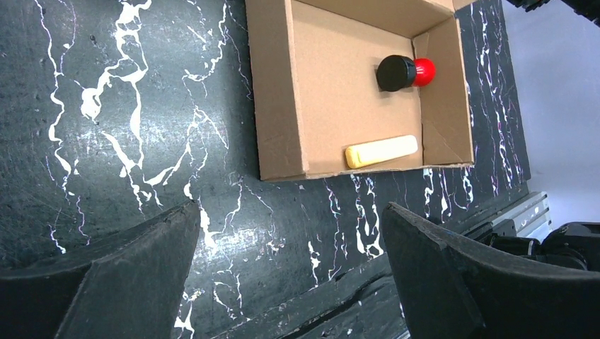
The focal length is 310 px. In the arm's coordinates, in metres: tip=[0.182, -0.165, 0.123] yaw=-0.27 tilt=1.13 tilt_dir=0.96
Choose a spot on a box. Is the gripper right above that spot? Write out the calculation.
Box: pixel (276, 105)
Spot straight below the gripper: (208, 210)
Offset right in the image ≈ 0.037 m
Offset up in the image ≈ 0.082 m
Image right, in the arm's axes = (cos(yaw), sin(yaw)) = (cos(-0.27), sin(-0.27)) = (0.964, -0.267)
Image up, in the arm's axes = (-sin(yaw), cos(yaw)) = (0.267, 0.964)
Move = offset right × image right + offset up × image up = 0.037 × (0.964, -0.267) + 0.082 × (0.267, 0.964) = (0.058, 0.069) m
Target = tip + move = (0.182, -0.165) + (0.058, 0.069) = (0.240, -0.096) m
Length of the move = √(0.058² + 0.069²) = 0.090 m
Lined up (within 0.02 m)? 0.090 ≥ 0.02, so no
